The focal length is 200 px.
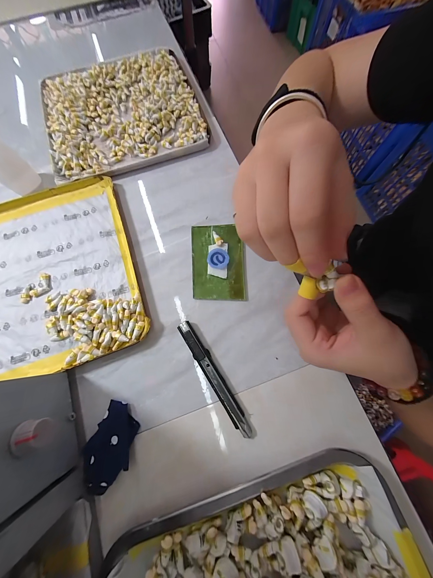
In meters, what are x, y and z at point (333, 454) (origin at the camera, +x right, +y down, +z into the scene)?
(0.110, 0.155, 0.191)

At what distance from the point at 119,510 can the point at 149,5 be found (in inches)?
32.22

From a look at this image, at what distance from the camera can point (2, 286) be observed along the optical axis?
10.15 inches

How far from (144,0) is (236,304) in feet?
2.15

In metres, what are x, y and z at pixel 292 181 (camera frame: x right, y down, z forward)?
(0.041, -0.058, 0.110)

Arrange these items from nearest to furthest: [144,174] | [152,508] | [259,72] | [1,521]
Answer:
[1,521] → [152,508] → [144,174] → [259,72]

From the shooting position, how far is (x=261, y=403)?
0.23m

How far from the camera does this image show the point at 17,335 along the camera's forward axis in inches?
9.51

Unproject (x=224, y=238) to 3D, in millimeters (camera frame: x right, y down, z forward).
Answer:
(11, -67, 272)

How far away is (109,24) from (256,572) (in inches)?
33.59

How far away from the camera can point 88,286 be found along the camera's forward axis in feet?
0.86

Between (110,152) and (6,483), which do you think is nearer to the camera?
(6,483)

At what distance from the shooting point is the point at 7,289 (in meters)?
0.26

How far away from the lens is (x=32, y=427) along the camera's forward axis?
0.15 meters

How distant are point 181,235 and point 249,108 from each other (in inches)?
62.77

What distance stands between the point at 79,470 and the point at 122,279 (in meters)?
0.20

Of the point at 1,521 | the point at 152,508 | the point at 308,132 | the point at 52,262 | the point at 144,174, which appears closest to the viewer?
the point at 308,132

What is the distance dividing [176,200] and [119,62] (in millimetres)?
283

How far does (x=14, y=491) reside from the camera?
0.14m

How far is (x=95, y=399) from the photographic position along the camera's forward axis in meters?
0.23

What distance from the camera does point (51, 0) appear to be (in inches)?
21.16

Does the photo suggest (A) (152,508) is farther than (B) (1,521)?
Yes

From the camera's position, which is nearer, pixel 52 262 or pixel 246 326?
pixel 246 326
